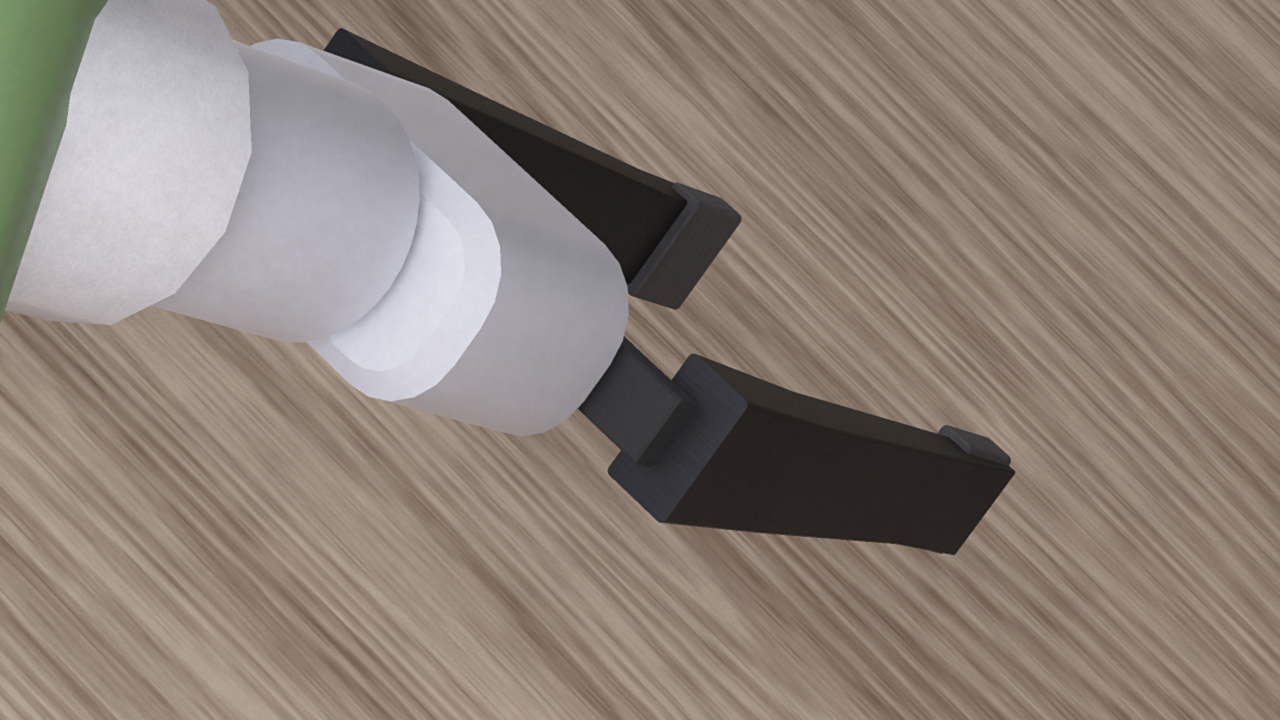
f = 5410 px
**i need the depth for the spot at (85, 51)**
approx. 0.814 metres

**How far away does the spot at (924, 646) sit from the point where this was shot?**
approx. 1.156 metres

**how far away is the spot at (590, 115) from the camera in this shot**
approx. 1.208 metres

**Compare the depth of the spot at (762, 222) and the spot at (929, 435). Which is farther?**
the spot at (762, 222)

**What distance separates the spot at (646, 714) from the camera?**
approx. 1.128 metres

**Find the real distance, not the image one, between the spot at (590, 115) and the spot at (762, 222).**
approx. 0.045 metres

